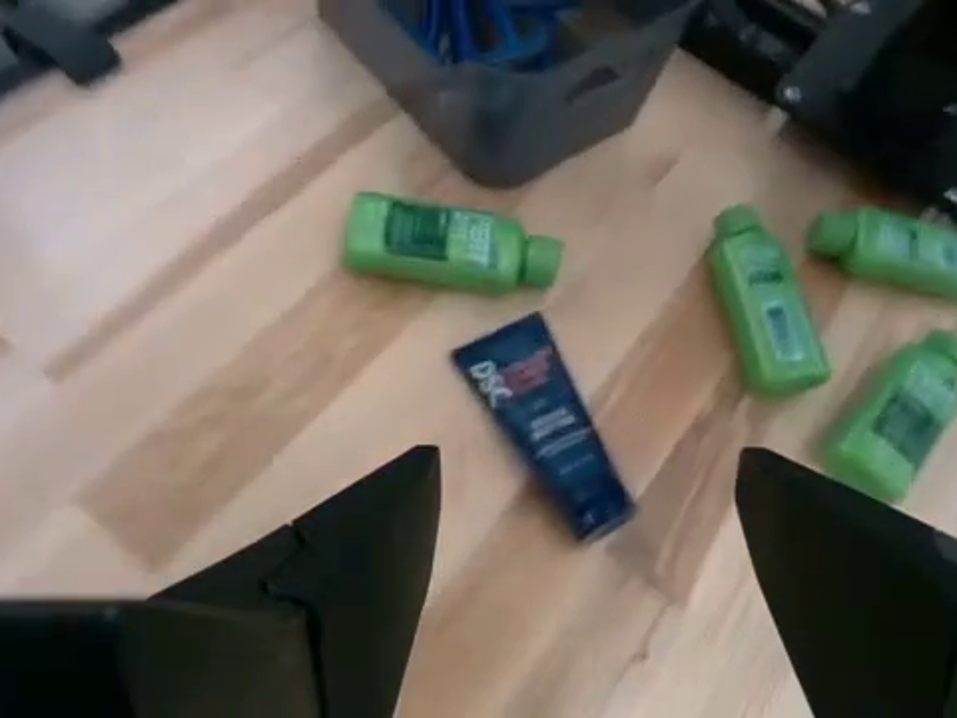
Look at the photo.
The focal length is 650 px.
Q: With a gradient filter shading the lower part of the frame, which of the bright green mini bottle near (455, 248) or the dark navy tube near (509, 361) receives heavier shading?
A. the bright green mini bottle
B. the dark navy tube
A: B
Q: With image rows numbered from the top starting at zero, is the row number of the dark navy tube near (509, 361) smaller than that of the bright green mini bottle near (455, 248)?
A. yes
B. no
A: B
